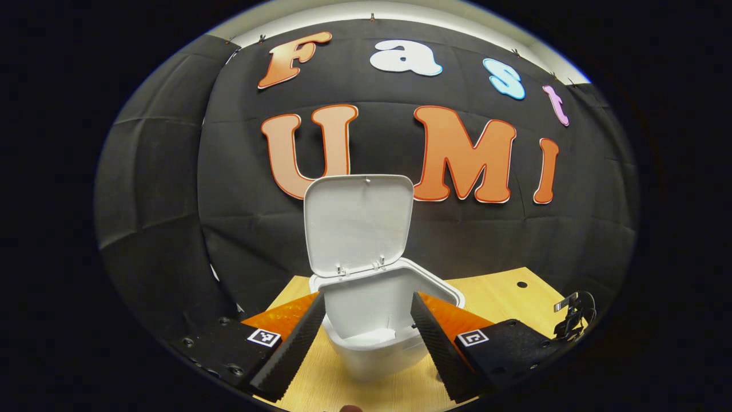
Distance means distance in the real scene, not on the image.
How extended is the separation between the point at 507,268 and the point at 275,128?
1.203m

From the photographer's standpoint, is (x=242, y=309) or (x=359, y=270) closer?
(x=359, y=270)

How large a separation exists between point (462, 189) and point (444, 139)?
0.606 ft

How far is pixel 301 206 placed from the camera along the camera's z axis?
60.4 centimetres

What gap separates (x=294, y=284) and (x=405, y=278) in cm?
58.1

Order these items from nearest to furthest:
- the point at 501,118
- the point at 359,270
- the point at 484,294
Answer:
1. the point at 359,270
2. the point at 501,118
3. the point at 484,294

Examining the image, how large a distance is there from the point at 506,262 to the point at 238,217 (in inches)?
46.87

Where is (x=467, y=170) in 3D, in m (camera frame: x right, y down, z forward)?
(0.316, -0.152, 0.496)

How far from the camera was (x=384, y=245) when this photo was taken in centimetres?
38.9

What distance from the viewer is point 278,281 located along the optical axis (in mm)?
745

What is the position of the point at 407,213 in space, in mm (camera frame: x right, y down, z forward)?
(88, 0, 383)

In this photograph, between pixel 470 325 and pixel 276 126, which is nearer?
pixel 470 325

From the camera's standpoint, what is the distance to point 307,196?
0.278m

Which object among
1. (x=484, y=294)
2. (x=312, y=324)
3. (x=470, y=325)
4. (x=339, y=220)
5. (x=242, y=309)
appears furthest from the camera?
(x=242, y=309)

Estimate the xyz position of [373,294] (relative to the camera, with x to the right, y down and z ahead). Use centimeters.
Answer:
(1.8, 23.0, 41.9)

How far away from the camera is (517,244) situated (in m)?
0.615

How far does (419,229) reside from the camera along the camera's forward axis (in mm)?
596

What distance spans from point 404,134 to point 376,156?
11.2cm

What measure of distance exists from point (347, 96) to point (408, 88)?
19.4 cm

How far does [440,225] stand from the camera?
1.925ft

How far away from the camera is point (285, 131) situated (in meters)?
0.496

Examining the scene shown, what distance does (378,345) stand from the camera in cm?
18.0

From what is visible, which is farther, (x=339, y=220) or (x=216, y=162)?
(x=216, y=162)
